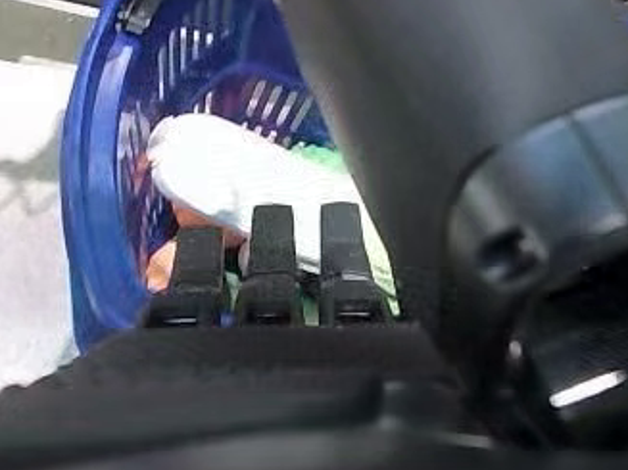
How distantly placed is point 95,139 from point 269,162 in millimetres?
141

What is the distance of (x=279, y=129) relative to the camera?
1.665ft

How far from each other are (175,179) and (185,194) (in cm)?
1.1

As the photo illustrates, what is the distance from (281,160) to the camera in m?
0.39

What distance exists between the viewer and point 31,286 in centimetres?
52.3

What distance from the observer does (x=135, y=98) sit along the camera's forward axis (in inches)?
11.77

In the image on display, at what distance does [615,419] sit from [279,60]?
0.43 m

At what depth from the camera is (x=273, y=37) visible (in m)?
0.42

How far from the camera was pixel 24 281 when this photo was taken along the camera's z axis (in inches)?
20.57

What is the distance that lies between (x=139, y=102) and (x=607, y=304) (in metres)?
0.29

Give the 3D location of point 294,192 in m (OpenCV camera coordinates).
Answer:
(-0.012, -0.029, 0.384)

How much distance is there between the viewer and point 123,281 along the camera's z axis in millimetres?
241

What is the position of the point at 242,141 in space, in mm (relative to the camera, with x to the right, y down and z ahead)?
(-46, -62, 374)

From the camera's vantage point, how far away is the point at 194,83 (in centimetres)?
39.8

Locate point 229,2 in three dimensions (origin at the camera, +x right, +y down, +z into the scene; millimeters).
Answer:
(-55, -151, 364)

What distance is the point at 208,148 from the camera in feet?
1.19
